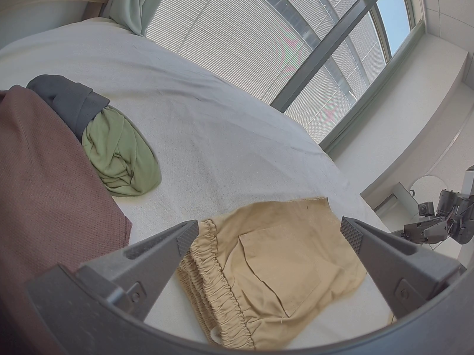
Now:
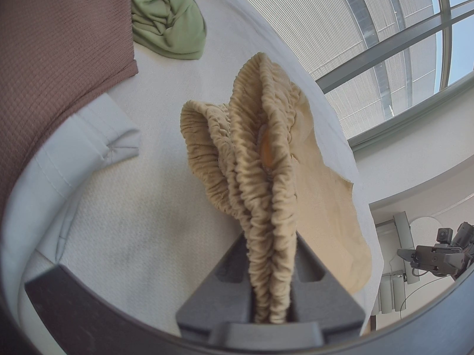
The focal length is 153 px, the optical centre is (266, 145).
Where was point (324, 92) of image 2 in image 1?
[285, 109]
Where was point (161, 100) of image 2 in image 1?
[154, 233]
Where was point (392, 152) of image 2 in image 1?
[365, 137]
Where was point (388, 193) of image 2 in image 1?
[377, 174]
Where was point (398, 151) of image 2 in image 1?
[369, 133]
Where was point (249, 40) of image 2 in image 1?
[194, 119]
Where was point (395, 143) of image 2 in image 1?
[364, 128]
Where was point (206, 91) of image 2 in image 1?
[176, 207]
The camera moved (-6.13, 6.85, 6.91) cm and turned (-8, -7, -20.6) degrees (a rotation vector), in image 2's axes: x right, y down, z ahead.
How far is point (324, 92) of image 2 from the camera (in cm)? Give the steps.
In image 1: (285, 109)
Lens distortion: small
Without the rotation = (285, 109) rotated by (8, 7, 20.6) degrees = (322, 98)
Disparity in y = 98 − 92 = 6 px, too small to triangulate
Depth ≈ 136.0 cm
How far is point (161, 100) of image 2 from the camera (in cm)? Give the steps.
In image 1: (154, 233)
Lens distortion: too large to triangulate
Depth ≈ 10.1 cm
